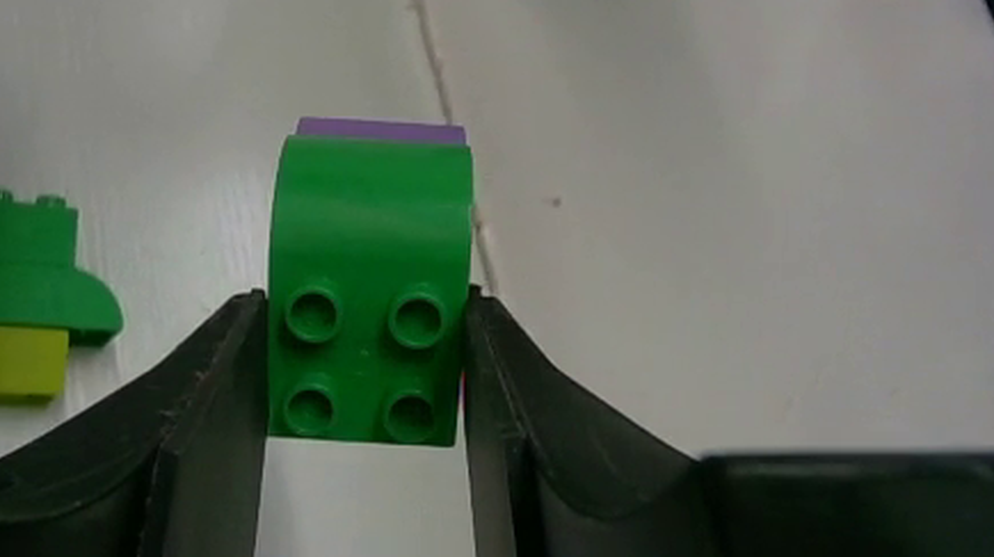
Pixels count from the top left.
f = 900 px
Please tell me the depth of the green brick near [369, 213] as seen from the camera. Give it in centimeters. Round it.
Somewhere near 14 cm.
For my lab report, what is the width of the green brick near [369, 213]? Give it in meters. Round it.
About 0.03 m.
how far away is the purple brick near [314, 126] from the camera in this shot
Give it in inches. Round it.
About 6 in.
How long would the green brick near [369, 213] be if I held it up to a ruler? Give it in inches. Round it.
2 in, roughly.
